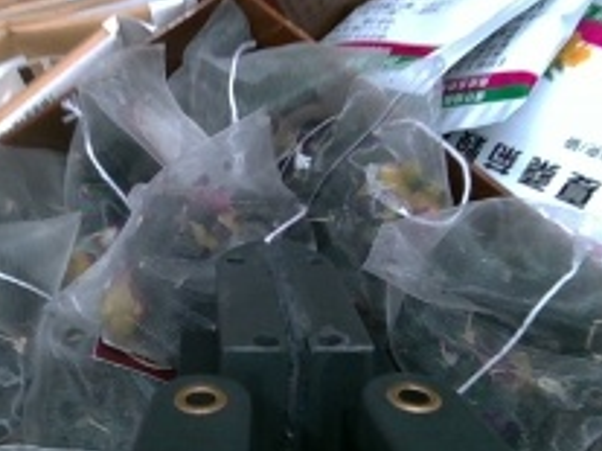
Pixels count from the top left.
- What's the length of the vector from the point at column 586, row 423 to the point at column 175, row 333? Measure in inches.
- about 2.8 inches
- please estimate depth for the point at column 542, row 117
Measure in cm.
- about 15.5 centimeters
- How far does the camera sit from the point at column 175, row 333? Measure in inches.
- about 3.6 inches
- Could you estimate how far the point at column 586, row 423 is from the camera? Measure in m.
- about 0.113 meters
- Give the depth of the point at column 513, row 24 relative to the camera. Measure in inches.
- about 6.1 inches
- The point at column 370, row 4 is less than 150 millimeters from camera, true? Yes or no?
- no
